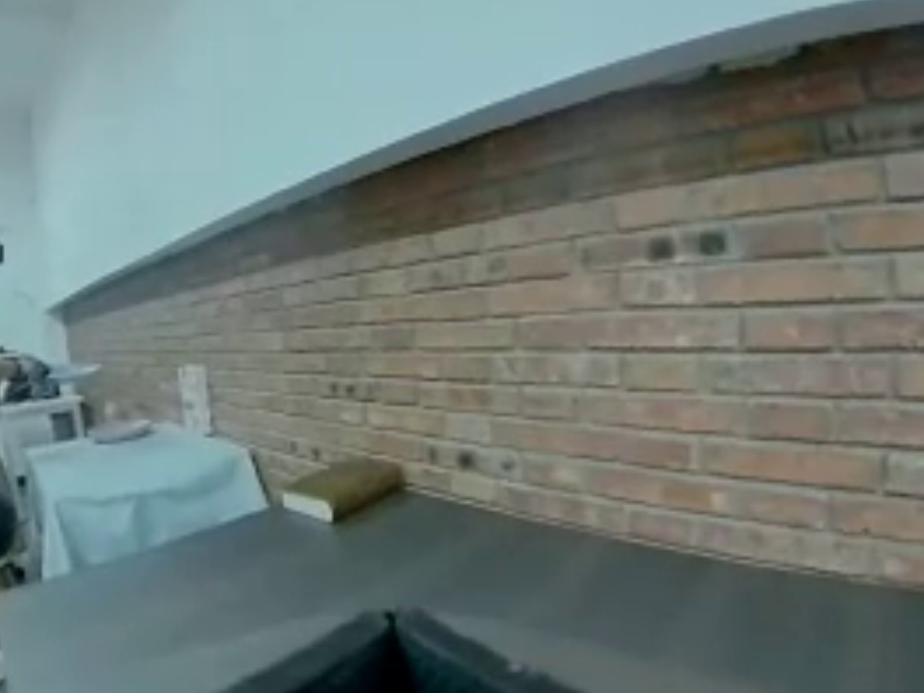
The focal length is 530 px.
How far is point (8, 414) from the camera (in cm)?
306.2
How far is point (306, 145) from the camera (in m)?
1.00
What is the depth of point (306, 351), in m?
1.32
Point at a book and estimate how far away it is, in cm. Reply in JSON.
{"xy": [330, 495], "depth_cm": 99.1}
